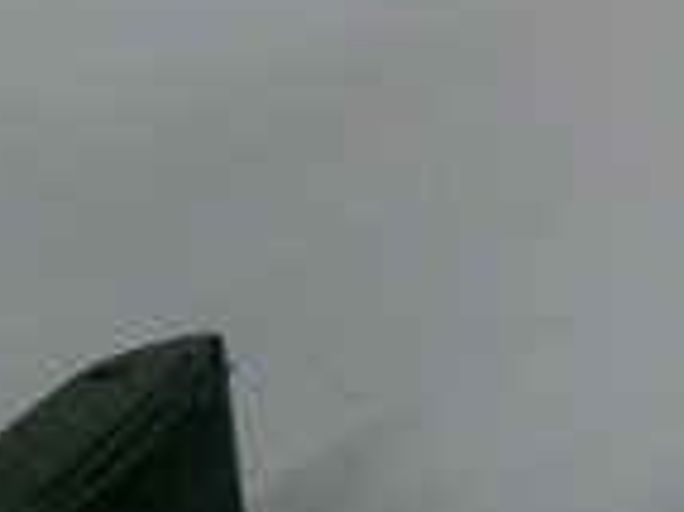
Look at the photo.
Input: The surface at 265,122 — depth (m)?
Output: 0.145
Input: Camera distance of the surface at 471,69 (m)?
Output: 0.146
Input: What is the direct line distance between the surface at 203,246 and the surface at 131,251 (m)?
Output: 0.008
